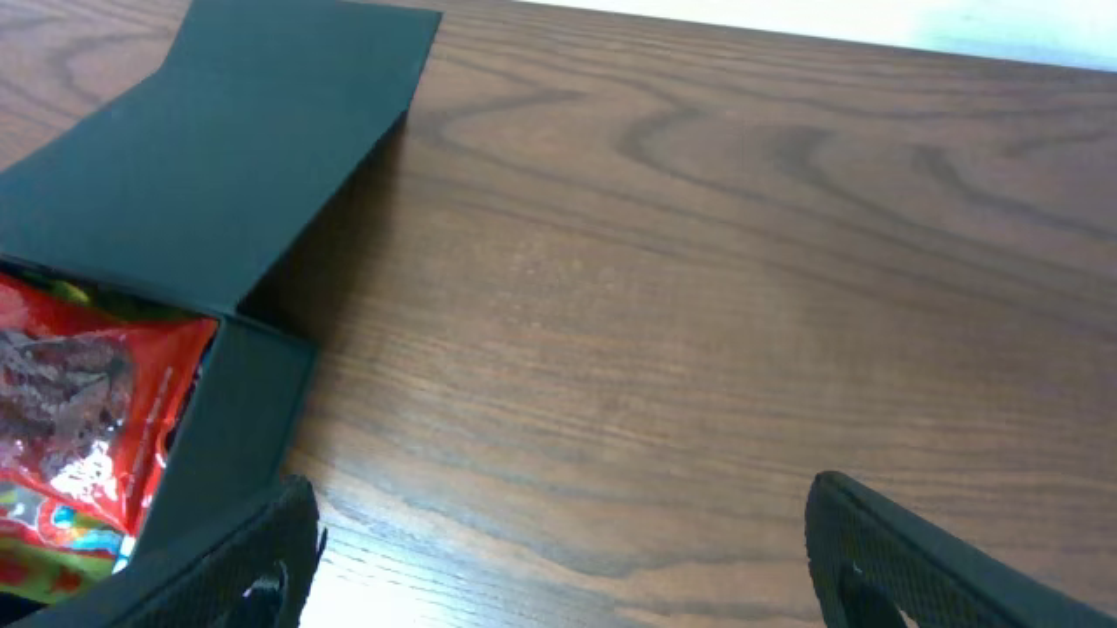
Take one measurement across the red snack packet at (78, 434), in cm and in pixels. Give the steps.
Actual size ≈ 9.2 cm
Edges: (64, 502), (104, 316)
Size in the image = √((104 - 64)² + (502 - 316)²) = 190 px
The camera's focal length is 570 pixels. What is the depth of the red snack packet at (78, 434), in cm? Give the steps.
Depth = focal length · actual size / size in the image = 570 · 9.2 / 190 = 27.6 cm
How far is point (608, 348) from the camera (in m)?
0.317
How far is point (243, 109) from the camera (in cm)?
38.2
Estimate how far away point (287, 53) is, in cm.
40.0
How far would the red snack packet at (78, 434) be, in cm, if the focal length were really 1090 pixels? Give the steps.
Depth = focal length · actual size / size in the image = 1090 · 9.2 / 190 = 52.8 cm
